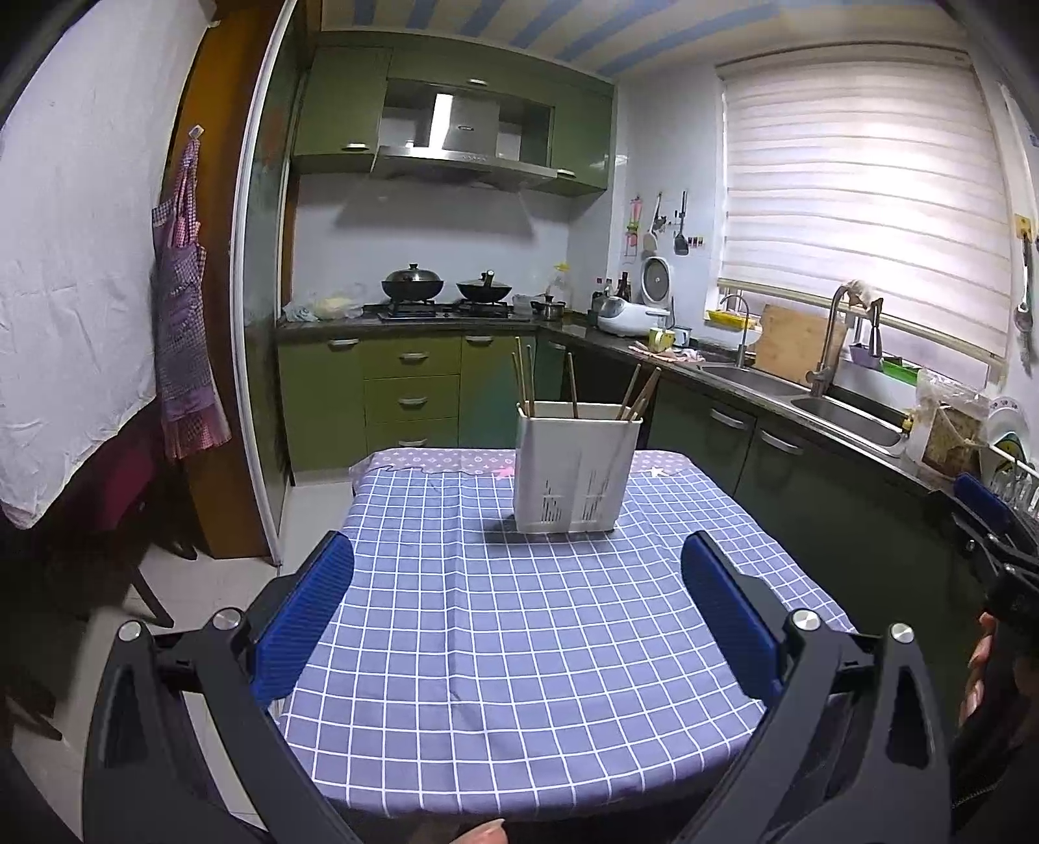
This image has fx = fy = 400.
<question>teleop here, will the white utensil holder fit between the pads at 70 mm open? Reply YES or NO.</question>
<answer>NO</answer>
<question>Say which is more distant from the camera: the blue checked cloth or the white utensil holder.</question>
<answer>I'd go with the white utensil holder.</answer>
